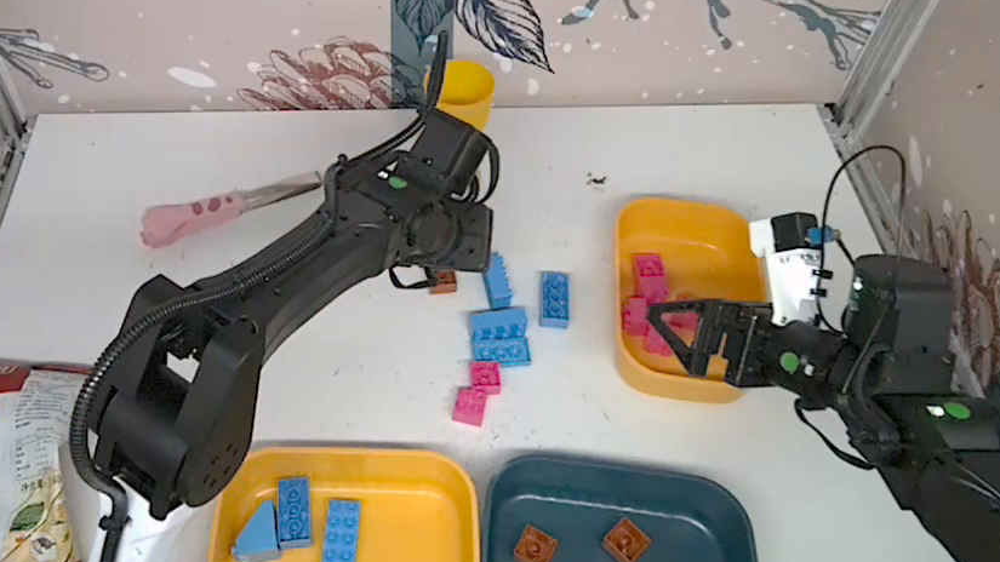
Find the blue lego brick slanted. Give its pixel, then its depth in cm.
(258, 540), 83.8 cm
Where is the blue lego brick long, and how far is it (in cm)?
(295, 526), 85.2 cm
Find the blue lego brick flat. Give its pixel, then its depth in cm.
(342, 525), 86.1 cm
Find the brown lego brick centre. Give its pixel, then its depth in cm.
(626, 540), 84.5 cm
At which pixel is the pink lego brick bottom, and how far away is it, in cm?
(468, 407), 94.3 cm
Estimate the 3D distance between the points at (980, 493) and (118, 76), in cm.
108.3
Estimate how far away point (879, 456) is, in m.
0.586
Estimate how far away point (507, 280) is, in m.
1.055
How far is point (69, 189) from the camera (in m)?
1.180
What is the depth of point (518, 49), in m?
1.237
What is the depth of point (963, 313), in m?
1.048
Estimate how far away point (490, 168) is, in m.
0.802
